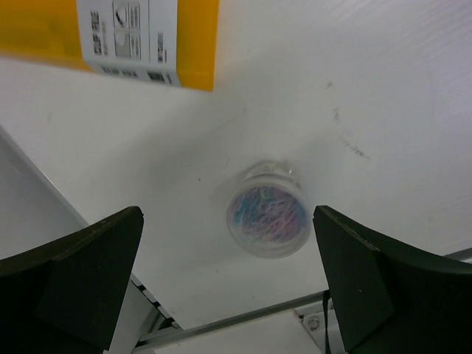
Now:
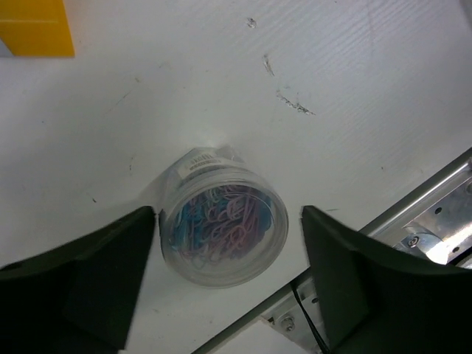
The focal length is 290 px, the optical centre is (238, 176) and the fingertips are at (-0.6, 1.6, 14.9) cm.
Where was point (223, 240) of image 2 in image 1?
[269, 226]
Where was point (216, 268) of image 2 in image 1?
[262, 244]
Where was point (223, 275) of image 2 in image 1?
[265, 249]
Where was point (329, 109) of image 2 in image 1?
[383, 157]
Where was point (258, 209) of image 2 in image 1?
[297, 212]
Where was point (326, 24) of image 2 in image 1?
[390, 92]
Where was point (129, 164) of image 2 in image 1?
[226, 161]
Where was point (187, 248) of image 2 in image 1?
[244, 226]
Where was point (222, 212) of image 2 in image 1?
[269, 207]
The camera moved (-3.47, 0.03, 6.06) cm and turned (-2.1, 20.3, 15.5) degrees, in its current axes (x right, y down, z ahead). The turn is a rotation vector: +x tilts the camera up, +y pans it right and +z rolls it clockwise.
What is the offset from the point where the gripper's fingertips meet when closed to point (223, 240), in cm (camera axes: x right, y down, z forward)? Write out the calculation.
Same point in image 1: (269, 226)
Lens distortion: small
With the camera's turn undone = (269, 226) rotated by (2.1, -20.3, -15.5) degrees = (177, 220)
Parallax in x = 177 − 223 = -46 px
Pixels from centre = 177 − 238 = -61 px
Depth = (focal length × move right − pixels from centre × move ahead) ÷ parallax = (290 × (-3.47) − (-61) × 6.06) ÷ (-46) = (-1006.3 − (-369.66)) ÷ (-46) = -636.64 ÷ (-46) = 13.8 cm
Right of the camera = (x − centre x) × depth ÷ focal length = (223 − 238) × 13.8 ÷ 290 = -0.7 cm
Down from the camera = (y − centre y) × depth ÷ focal length = (240 − 176) × 13.8 ÷ 290 = 3.0 cm
From the fingertips = (right, down, depth) − fingertips = (-0.7, 3.0, 13.8) − (-0.6, 1.6, 14.9) = (-0.1, 1.4, -1.1) cm
Between the fingers? yes
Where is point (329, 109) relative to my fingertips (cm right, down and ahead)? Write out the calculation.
Same point in image 1: (383, 157)
Lens distortion: small
With the camera's turn undone = (383, 157) rotated by (2.1, -20.3, -15.5) degrees = (261, 127)
Parallax in x = 261 − 329 = -68 px
Pixels from centre = 261 − 238 = 23 px
Depth = (focal length × move right − pixels from centre × move ahead) ÷ parallax = (290 × (-3.47) − 23 × 6.06) ÷ (-68) = (-1006.3 − 139.38) ÷ (-68) = -1145.68 ÷ (-68) = 16.8 cm
Right of the camera = (x − centre x) × depth ÷ focal length = (329 − 238) × 16.8 ÷ 290 = 5.3 cm
Down from the camera = (y − centre y) × depth ÷ focal length = (109 − 176) × 16.8 ÷ 290 = -3.9 cm
From the fingertips = (right, down, depth) − fingertips = (5.3, -3.9, 16.8) − (-0.6, 1.6, 14.9) = (5.9, -5.5, 1.9) cm
Between the fingers? no
